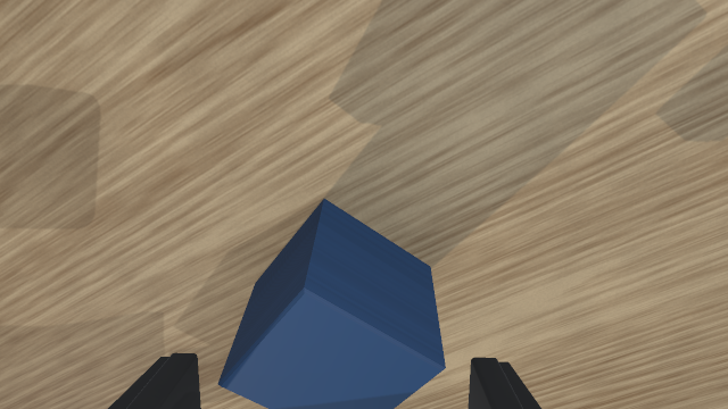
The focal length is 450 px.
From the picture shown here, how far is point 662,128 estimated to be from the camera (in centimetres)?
13.2

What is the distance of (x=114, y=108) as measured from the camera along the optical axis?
0.443 feet

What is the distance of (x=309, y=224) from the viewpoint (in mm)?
143

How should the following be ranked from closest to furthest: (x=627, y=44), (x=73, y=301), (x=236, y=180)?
(x=627, y=44) < (x=236, y=180) < (x=73, y=301)

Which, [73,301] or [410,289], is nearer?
[410,289]

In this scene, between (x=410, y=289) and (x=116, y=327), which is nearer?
(x=410, y=289)

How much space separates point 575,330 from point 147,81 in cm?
17.4

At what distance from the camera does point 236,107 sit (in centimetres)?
13.4

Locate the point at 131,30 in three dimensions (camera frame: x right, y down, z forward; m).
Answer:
(-0.064, -0.048, 0.123)

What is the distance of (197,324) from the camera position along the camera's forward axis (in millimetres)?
180

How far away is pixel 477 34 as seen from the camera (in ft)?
0.397

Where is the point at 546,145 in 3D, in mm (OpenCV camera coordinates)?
(56, -18, 136)

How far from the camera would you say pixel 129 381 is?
0.199 metres

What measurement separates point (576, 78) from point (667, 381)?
142 mm

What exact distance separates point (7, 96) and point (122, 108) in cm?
3.4

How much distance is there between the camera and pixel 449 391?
195 mm

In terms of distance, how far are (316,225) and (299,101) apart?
3.7cm
